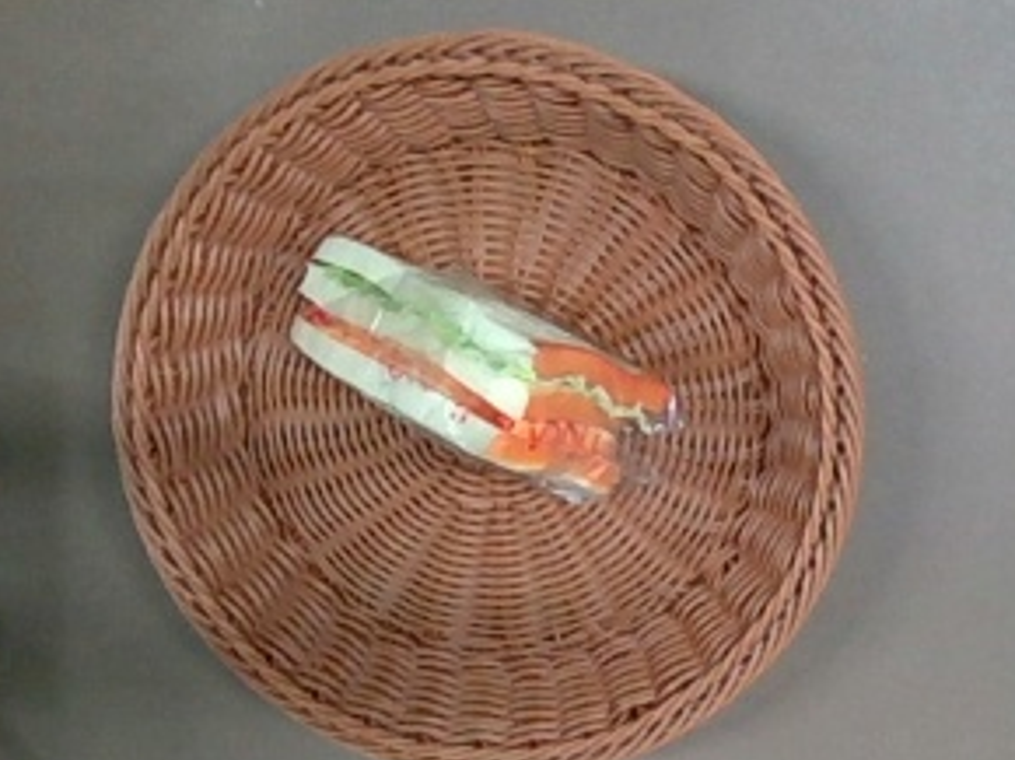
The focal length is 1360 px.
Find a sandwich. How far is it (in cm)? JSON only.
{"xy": [477, 362], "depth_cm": 48.5}
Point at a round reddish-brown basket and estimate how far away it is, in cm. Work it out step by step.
Pixel: (628, 695)
Edge pixels: (113, 406), (862, 406)
Size in the image = 862 - 113 = 749 px
Actual size ≈ 29.4 cm
Distance = focal length · actual size / size in the image = 1360 · 29.4 / 749 = 53.4 cm
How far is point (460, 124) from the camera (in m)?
0.535
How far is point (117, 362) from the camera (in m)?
0.530
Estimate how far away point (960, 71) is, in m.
0.551
